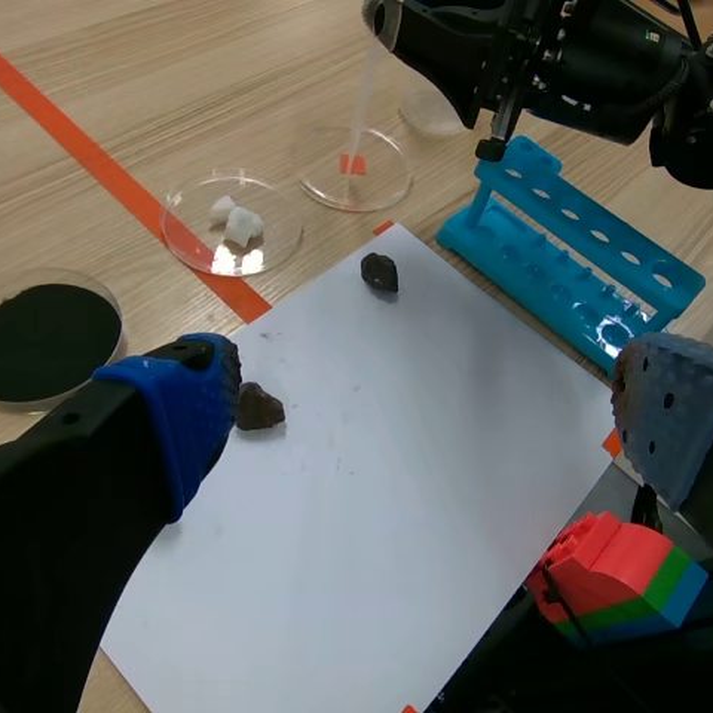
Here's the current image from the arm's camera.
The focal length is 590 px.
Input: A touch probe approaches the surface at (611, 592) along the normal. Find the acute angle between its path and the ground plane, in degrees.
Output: 15
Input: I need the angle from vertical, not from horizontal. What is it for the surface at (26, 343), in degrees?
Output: 88
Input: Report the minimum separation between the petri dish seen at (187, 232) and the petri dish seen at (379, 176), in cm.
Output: 2.0
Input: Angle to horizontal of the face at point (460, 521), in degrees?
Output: 1
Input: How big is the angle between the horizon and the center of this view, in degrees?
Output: 57
